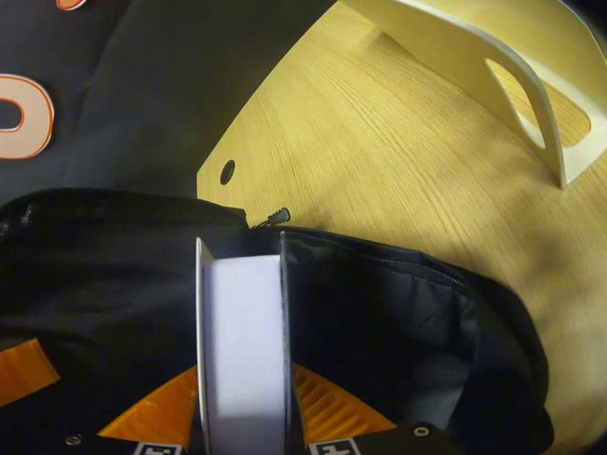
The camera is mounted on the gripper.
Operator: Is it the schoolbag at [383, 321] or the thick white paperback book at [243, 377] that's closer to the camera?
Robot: The thick white paperback book.
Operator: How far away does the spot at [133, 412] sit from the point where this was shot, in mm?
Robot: Roughly 80 millimeters.
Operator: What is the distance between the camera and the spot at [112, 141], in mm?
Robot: Roughly 538 millimeters.
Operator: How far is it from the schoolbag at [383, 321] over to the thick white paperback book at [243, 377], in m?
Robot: Roughly 0.125 meters.
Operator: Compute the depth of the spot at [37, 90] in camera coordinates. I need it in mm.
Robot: Roughly 337 millimeters.
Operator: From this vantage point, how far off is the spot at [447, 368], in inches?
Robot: Roughly 6.1 inches.
